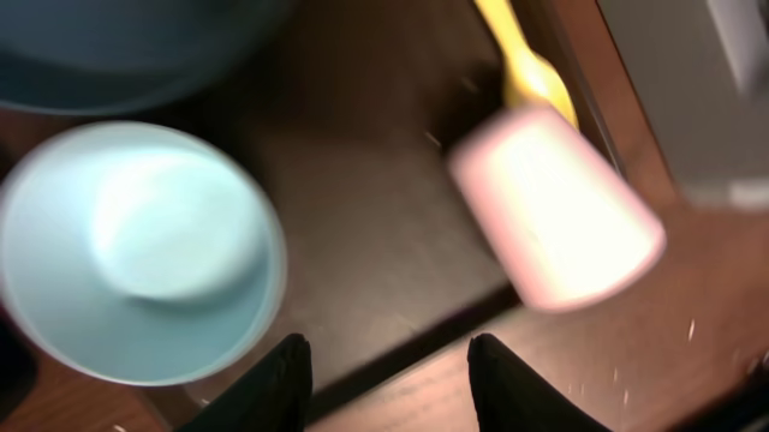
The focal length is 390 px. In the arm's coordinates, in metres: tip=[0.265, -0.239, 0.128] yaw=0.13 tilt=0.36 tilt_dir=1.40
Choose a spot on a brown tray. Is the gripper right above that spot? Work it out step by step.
Brown tray: pixel (397, 240)
Going straight down, the gripper lands at: (361, 249)
Error right in the image ~ 0.021 m
Error up in the image ~ 0.005 m
Image right, in the arm's axes = (cos(yaw), sin(yaw)) = (cos(0.13), sin(0.13)) = (0.992, 0.130)
Image up, in the arm's axes = (-sin(yaw), cos(yaw)) = (-0.130, 0.992)
Move = error right * image right + error up * image up = 0.021 * (0.992, 0.130) + 0.005 * (-0.130, 0.992) = (0.020, 0.008) m
Goal = tip + move = (0.265, -0.239) + (0.020, 0.008) = (0.285, -0.231) m
Distance to move = sqrt(0.020**2 + 0.008**2) = 0.022 m
Lined up (within 0.02 m)? 0.022 >= 0.02, so no
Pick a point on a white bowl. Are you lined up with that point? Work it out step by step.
White bowl: pixel (137, 251)
Going straight down, the gripper lands at: (361, 249)
Error right in the image ~ -0.119 m
Error up in the image ~ 0.002 m
Image right, in the arm's axes = (cos(yaw), sin(yaw)) = (cos(0.13), sin(0.13)) = (0.992, 0.130)
Image up, in the arm's axes = (-sin(yaw), cos(yaw)) = (-0.130, 0.992)
Move = error right * image right + error up * image up = -0.119 * (0.992, 0.130) + 0.002 * (-0.130, 0.992) = (-0.118, -0.013) m
Goal = tip + move = (0.265, -0.239) + (-0.118, -0.013) = (0.147, -0.252) m
Distance to move = sqrt((-0.118)**2 + (-0.013)**2) = 0.119 m
Lined up (within 0.02 m)? 0.119 >= 0.02, so no
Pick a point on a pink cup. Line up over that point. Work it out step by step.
Pink cup: pixel (559, 210)
Going straight down, the gripper lands at: (361, 249)
Error right in the image ~ 0.085 m
Error up in the image ~ 0.028 m
Image right, in the arm's axes = (cos(yaw), sin(yaw)) = (cos(0.13), sin(0.13)) = (0.992, 0.130)
Image up, in the arm's axes = (-sin(yaw), cos(yaw)) = (-0.130, 0.992)
Move = error right * image right + error up * image up = 0.085 * (0.992, 0.130) + 0.028 * (-0.130, 0.992) = (0.081, 0.039) m
Goal = tip + move = (0.265, -0.239) + (0.081, 0.039) = (0.346, -0.200) m
Distance to move = sqrt(0.081**2 + 0.039**2) = 0.090 m
Lined up already (within 0.02 m)? 0.090 >= 0.02, so no
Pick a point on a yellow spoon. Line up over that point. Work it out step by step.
Yellow spoon: pixel (522, 60)
Going straight down, the gripper lands at: (361, 249)
Error right in the image ~ 0.086 m
Error up in the image ~ 0.106 m
Image right, in the arm's axes = (cos(yaw), sin(yaw)) = (cos(0.13), sin(0.13)) = (0.992, 0.130)
Image up, in the arm's axes = (-sin(yaw), cos(yaw)) = (-0.130, 0.992)
Move = error right * image right + error up * image up = 0.086 * (0.992, 0.130) + 0.106 * (-0.130, 0.992) = (0.072, 0.116) m
Goal = tip + move = (0.265, -0.239) + (0.072, 0.116) = (0.337, -0.123) m
Distance to move = sqrt(0.072**2 + 0.116**2) = 0.137 m
Lined up already (within 0.02 m)? 0.137 >= 0.02, so no
